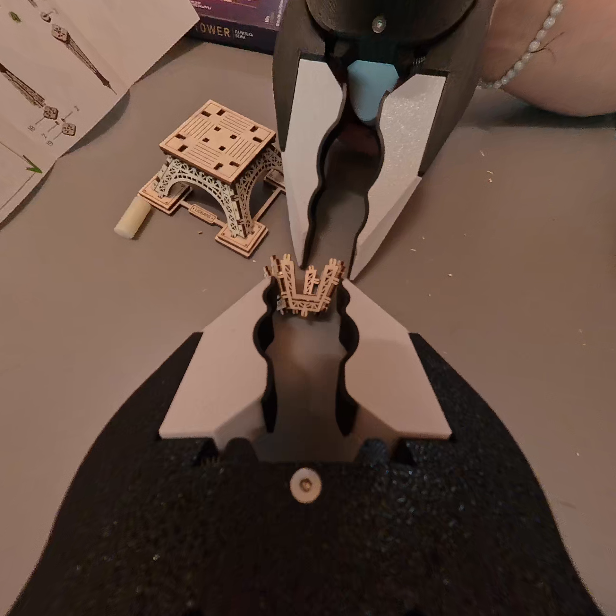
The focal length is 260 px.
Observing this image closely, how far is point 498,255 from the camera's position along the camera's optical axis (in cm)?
19.5

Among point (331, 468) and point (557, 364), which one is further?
point (557, 364)

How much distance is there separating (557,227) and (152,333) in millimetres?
311

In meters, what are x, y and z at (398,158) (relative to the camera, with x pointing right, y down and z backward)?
(0.045, -0.074, -0.129)

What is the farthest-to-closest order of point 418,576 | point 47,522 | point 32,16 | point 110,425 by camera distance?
point 32,16
point 47,522
point 110,425
point 418,576

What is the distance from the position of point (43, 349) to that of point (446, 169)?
301 mm

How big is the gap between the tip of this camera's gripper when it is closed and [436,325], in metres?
0.090

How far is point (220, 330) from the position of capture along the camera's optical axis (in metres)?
0.096

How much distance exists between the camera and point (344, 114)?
0.430ft

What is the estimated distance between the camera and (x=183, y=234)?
0.166 m

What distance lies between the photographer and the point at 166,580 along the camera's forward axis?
39mm

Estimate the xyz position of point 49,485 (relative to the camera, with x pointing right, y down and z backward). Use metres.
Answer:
(-0.117, 0.080, -0.117)

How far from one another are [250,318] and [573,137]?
367mm

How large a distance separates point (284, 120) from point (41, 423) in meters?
0.191

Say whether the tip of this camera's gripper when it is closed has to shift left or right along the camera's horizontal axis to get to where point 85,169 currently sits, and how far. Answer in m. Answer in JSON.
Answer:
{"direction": "left", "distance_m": 0.147}

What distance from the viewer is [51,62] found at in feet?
0.512

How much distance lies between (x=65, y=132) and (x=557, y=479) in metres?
0.367

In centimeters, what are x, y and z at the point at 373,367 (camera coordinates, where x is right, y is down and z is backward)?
(2.0, 1.9, -8.1)

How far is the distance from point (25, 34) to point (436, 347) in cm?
30.2

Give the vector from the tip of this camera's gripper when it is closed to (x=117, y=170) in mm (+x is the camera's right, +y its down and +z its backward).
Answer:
(-128, -78, -21)

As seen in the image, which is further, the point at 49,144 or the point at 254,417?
the point at 49,144

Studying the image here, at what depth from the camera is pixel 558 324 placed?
0.182 m

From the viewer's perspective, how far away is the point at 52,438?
0.402 ft

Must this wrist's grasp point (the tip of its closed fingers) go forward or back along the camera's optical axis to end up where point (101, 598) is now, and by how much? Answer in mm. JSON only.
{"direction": "back", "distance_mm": 115}

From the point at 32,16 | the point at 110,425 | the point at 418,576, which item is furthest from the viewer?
the point at 32,16

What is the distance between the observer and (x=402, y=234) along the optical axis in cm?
19.0

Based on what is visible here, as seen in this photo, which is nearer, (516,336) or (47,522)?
(47,522)
